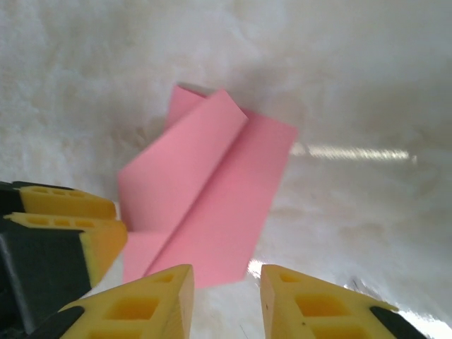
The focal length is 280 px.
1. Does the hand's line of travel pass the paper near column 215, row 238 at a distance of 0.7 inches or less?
nope
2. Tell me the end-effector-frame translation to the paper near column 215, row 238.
left: 0.3 inches, then down: 1.7 inches, then forward: 2.8 inches
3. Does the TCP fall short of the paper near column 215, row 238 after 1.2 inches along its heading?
yep
